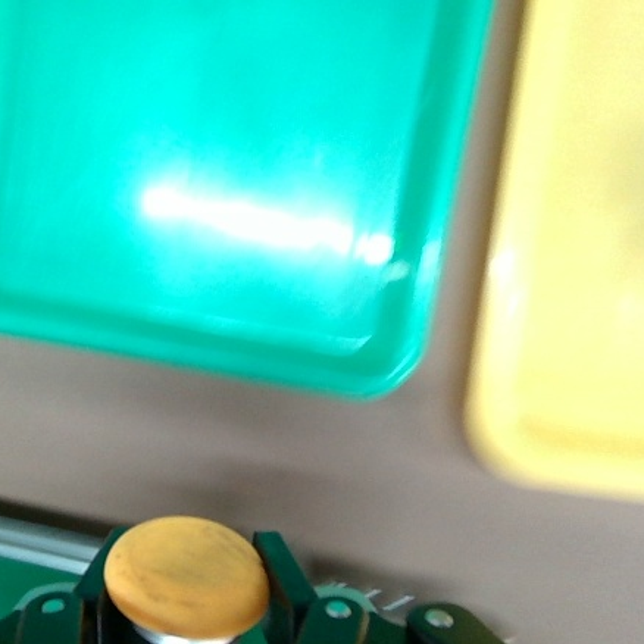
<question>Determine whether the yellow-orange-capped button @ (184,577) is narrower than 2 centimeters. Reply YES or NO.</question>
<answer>NO</answer>
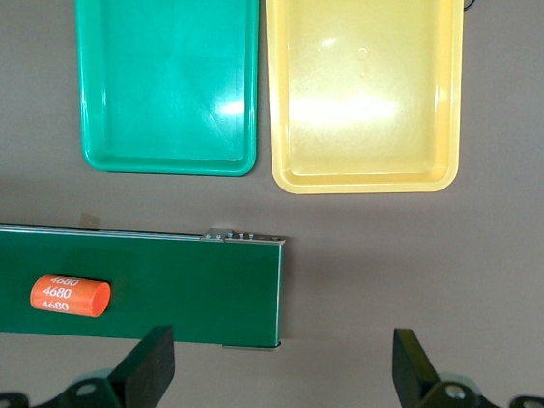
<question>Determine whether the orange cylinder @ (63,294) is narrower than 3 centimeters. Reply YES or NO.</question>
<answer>NO</answer>
